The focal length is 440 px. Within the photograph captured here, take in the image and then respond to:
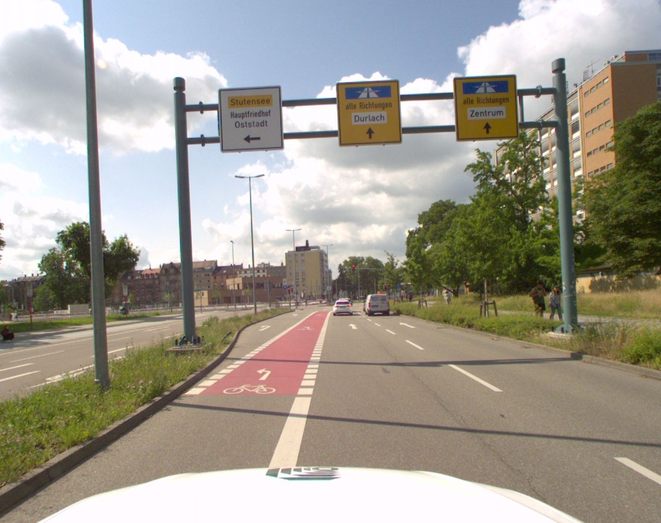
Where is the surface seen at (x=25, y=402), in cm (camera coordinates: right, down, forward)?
(-448, 204, 600)

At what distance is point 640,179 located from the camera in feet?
85.2

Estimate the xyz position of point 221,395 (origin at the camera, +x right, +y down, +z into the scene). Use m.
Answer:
(-1.77, 2.11, 6.80)

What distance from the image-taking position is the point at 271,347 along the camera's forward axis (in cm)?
1421

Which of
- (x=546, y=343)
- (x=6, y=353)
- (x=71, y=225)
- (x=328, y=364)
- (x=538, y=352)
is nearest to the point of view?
(x=328, y=364)

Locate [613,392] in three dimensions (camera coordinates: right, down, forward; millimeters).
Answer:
(4145, 1939, 6777)

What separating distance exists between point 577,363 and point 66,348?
18.9 metres

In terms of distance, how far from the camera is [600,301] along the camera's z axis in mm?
26314

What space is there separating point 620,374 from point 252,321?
24787 millimetres

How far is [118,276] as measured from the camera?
165 feet

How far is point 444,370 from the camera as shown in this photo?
29.6ft

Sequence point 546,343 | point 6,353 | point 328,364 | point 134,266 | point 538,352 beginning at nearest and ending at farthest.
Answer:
1. point 328,364
2. point 538,352
3. point 546,343
4. point 6,353
5. point 134,266

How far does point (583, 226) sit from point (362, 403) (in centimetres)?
4273

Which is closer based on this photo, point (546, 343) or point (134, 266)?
point (546, 343)

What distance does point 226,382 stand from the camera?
804cm

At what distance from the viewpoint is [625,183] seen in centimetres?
2884

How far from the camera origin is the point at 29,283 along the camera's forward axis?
1200 inches

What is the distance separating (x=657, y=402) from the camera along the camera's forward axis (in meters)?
6.16

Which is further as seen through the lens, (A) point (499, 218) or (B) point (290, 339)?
(A) point (499, 218)

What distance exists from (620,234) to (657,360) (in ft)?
67.9

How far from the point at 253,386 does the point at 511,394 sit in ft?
13.6

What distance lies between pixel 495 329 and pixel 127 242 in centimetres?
4584

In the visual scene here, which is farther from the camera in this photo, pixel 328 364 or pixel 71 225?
pixel 71 225
